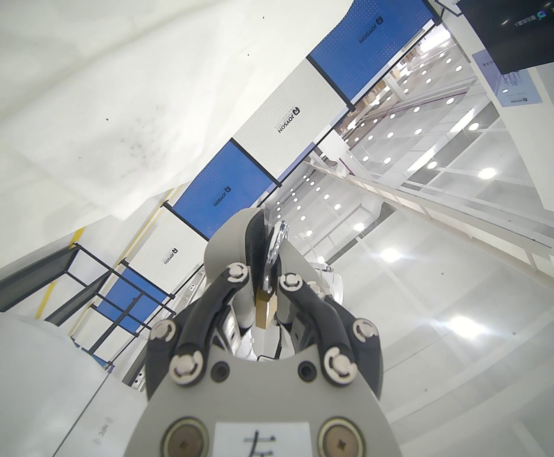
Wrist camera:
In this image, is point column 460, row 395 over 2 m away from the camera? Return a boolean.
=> true
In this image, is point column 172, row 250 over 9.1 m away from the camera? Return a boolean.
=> false
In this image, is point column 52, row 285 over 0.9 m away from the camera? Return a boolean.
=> true
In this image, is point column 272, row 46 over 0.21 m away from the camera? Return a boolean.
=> true
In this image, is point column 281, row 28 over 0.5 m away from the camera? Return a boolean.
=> false
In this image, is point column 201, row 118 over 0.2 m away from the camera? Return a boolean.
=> true
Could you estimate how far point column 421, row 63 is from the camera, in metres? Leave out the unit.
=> 10.58
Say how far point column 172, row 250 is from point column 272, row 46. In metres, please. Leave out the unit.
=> 4.22
